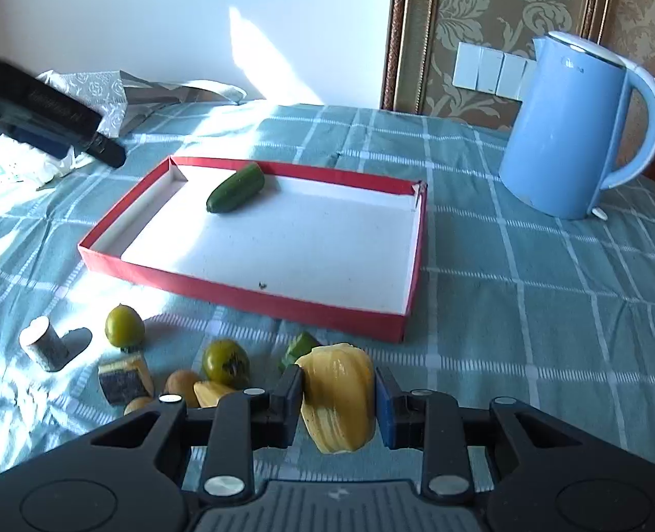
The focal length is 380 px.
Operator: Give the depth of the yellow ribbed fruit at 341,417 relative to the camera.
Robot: 126 mm.
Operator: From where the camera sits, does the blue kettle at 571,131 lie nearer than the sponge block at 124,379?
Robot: Nope.
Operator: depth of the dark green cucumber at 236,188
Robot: 401 mm.
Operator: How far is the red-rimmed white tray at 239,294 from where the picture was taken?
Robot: 294 mm.
